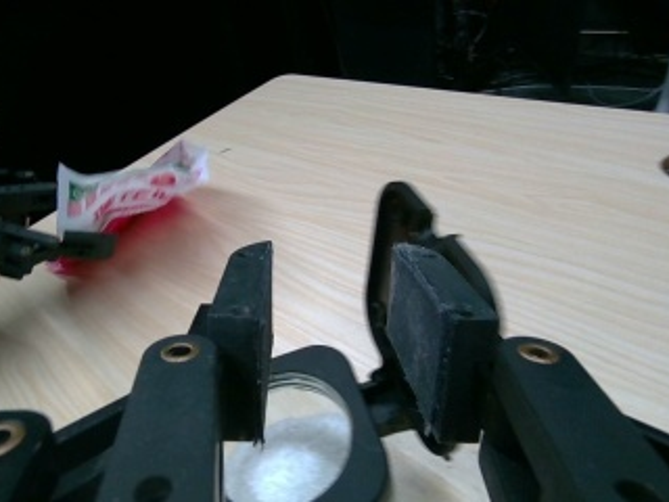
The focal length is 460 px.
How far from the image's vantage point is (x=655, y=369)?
0.261 meters

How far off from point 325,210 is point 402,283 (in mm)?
332

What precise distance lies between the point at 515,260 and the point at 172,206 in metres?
0.339

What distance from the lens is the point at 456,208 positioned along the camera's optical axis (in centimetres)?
39.3

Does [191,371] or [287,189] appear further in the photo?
[287,189]

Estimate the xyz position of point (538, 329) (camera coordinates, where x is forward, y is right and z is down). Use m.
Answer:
(0.291, 0.124, 0.048)

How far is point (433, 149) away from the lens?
1.544 feet

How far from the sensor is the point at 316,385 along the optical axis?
196 millimetres

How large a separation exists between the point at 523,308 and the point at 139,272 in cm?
31.5

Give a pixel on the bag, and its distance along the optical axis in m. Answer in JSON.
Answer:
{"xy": [134, 189], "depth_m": 0.345}

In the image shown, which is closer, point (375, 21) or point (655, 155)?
point (655, 155)

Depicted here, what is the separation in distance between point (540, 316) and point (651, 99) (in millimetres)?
1715

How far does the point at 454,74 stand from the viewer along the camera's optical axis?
6.114ft

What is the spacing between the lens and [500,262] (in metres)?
0.338

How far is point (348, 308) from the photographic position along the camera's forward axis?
328 millimetres

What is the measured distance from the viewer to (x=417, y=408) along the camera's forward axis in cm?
16.7

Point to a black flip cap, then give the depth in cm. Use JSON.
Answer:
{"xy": [396, 222], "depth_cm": 15.8}

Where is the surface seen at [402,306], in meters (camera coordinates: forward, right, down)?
(0.096, 0.014, 0.011)

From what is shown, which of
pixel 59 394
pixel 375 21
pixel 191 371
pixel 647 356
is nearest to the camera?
pixel 191 371
